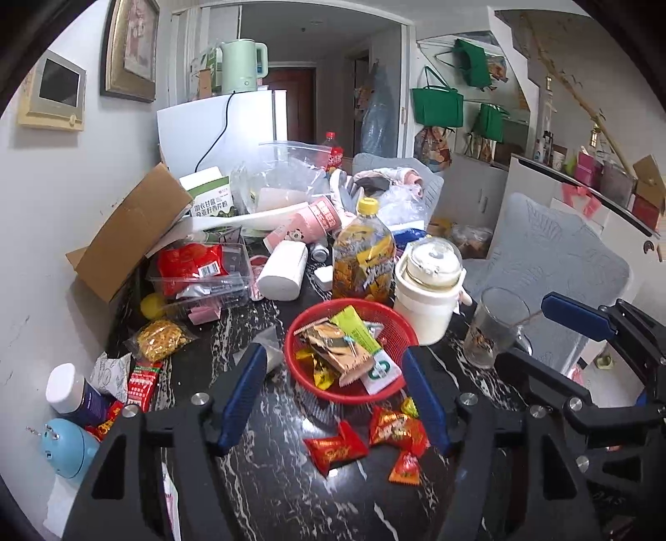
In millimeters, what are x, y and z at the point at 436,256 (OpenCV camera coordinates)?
(141, -33, 325)

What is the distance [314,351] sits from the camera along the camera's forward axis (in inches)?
12.82

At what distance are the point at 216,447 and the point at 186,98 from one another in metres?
1.71

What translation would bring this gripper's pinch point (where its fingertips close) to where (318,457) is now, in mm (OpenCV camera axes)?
(-14, 154, 98)

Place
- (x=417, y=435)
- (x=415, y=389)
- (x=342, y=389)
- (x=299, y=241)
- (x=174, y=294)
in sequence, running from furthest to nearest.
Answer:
(x=299, y=241) > (x=174, y=294) > (x=342, y=389) > (x=417, y=435) > (x=415, y=389)

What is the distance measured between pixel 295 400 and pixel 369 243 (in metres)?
0.24

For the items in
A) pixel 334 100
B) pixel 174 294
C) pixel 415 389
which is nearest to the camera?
pixel 415 389

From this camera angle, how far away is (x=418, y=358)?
98 millimetres

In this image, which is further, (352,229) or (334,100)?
(334,100)

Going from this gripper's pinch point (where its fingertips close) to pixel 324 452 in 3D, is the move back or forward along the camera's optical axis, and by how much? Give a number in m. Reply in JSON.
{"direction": "forward", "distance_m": 0.100}

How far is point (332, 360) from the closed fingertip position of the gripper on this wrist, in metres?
0.18

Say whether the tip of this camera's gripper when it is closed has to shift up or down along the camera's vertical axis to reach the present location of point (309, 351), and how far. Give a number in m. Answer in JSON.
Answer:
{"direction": "down", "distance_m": 0.057}

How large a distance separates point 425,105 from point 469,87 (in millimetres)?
717

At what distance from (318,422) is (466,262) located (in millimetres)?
1749

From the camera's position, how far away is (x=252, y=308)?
0.47 metres

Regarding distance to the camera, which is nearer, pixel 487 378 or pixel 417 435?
pixel 417 435

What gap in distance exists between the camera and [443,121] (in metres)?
1.56

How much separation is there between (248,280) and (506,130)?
3.46 meters

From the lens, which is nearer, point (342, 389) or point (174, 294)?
point (342, 389)

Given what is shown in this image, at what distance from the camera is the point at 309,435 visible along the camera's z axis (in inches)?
10.85

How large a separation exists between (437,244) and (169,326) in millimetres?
461

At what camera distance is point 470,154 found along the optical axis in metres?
1.97

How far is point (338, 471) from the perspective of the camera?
23.7 cm

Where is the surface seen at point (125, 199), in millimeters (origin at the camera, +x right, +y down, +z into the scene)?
(-312, -123, 277)

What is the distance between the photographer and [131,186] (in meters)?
0.60

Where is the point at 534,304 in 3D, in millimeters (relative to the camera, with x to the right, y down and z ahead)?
(543, 61, 526)

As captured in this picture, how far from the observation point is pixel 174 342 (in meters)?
0.36
